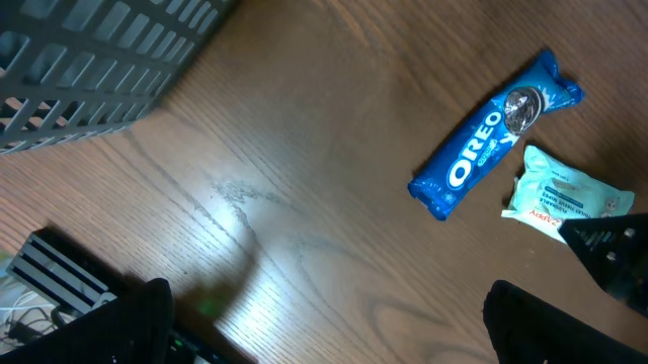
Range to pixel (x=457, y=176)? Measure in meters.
0.337 meters
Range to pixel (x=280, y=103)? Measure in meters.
0.355 meters
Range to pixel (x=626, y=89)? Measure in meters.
0.348 meters
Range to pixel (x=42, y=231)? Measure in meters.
0.381 meters
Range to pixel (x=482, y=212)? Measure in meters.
0.372 meters
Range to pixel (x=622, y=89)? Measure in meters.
0.348 meters
